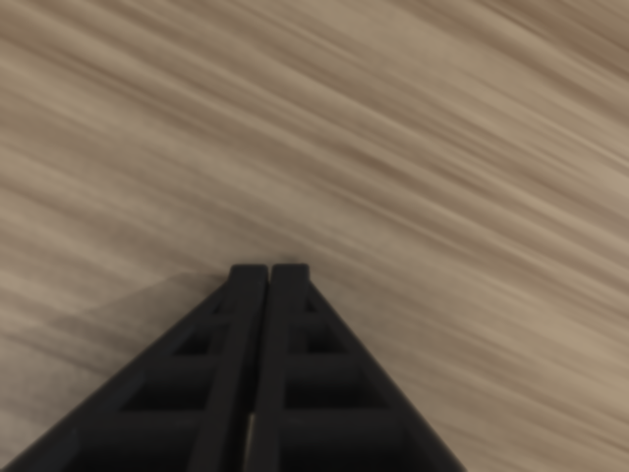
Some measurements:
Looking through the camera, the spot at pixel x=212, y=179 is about 127mm away.
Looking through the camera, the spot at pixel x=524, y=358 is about 138mm away.
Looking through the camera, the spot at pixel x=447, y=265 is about 137mm away.
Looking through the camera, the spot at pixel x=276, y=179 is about 130mm away.
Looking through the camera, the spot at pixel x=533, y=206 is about 143mm away.
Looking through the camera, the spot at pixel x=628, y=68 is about 153mm away.
